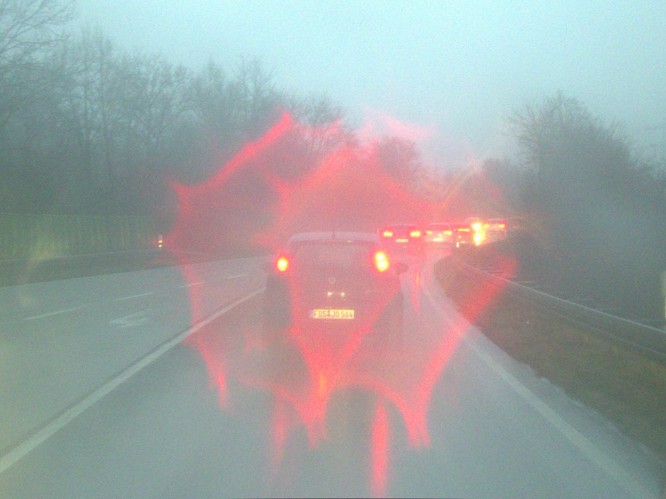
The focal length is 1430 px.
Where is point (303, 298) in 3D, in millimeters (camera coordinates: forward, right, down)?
(15499, -323, 534)

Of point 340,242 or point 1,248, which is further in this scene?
point 1,248

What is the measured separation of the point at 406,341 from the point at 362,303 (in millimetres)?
632

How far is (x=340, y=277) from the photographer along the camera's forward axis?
1551 cm

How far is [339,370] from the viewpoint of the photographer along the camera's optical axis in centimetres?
1545

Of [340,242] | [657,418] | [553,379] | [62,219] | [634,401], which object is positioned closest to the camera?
[657,418]

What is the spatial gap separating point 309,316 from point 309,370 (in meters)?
0.58

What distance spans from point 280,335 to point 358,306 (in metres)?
0.91

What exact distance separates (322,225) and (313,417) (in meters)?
2.08

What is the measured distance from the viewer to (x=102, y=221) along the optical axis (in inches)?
1799

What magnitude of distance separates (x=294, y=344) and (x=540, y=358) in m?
2.99

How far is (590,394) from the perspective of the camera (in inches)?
507

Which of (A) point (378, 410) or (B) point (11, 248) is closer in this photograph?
(A) point (378, 410)

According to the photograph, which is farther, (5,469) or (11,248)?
(11,248)

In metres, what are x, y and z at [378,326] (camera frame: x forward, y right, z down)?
(15.47, 0.49, 0.83)

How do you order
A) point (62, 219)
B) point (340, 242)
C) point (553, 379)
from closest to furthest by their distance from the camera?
point (553, 379), point (340, 242), point (62, 219)

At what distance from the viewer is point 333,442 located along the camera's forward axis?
1537 centimetres

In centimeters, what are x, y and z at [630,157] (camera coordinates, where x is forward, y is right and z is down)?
(3519, 735, -226)

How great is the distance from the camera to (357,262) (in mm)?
15531

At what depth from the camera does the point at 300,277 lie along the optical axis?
1554 cm

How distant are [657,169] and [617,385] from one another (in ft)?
55.6

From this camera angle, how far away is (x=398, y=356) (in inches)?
607

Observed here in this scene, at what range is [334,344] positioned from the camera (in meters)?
15.4
